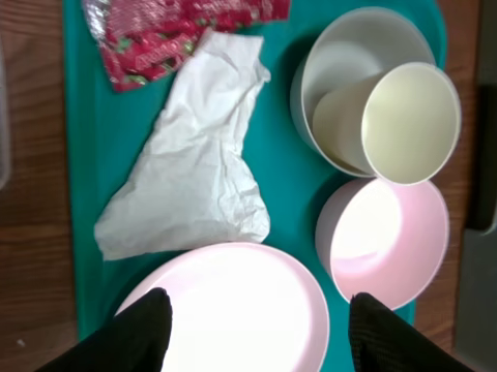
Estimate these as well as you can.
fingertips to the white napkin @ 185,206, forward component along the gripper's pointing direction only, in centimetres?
Roughly 14.7cm.
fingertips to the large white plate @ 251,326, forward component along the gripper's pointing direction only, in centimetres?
Roughly 13.9cm.
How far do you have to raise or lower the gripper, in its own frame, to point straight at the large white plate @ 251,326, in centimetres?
16.6cm down.
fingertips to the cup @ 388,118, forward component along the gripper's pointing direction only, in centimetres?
Roughly 13.7cm.
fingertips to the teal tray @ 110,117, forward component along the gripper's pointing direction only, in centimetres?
Roughly 15.9cm.
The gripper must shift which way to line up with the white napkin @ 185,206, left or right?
Left.
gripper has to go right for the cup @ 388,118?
Yep.
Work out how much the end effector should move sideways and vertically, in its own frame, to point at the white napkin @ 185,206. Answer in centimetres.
5.6cm left and 5.0cm down.
